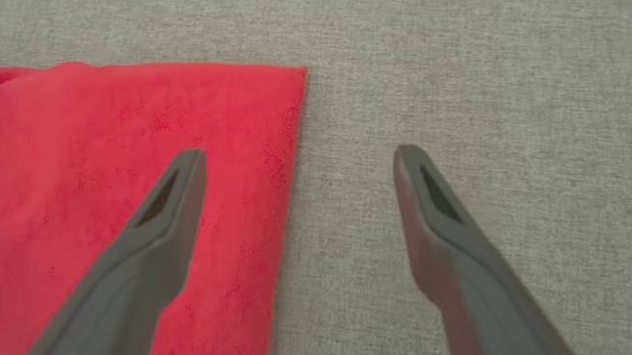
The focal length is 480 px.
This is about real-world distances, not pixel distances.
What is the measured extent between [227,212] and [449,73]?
9.7 centimetres

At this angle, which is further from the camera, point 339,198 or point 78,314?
point 339,198

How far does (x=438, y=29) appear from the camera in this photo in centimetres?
18.3

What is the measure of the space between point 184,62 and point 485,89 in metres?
0.123

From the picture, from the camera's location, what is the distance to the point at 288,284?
0.575 ft

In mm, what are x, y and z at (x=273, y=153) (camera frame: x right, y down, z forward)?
(-16, -9, 172)

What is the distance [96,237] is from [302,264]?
0.072m

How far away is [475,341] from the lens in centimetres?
7.1

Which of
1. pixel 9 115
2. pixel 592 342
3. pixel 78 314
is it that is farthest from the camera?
pixel 9 115

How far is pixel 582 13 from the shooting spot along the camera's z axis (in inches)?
6.92

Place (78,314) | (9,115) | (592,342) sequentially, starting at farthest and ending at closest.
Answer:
1. (9,115)
2. (592,342)
3. (78,314)

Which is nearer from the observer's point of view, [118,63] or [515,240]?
[515,240]

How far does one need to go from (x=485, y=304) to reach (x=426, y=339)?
0.317 feet

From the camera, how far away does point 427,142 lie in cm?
17.5

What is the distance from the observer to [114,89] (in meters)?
0.177

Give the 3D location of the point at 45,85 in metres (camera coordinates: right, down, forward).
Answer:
(-0.106, -0.036, 0.181)

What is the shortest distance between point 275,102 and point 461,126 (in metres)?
0.070

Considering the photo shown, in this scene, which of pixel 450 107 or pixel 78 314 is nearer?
pixel 78 314

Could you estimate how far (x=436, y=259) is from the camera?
0.083m

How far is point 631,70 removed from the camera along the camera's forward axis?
168 mm

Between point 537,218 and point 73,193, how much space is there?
0.529ft

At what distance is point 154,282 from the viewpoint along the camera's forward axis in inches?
3.20

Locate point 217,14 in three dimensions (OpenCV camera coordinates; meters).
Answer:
(-0.044, -0.071, 0.201)
